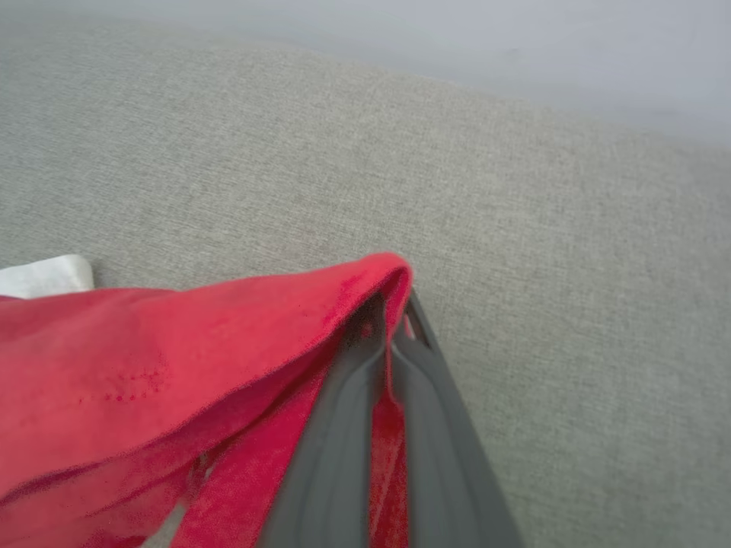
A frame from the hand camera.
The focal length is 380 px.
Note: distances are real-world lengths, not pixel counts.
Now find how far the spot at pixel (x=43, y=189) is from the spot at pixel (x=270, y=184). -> About 12.3 cm
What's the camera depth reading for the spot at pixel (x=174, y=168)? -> About 20.4 cm
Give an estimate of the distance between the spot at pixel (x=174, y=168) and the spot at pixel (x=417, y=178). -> About 13.2 cm
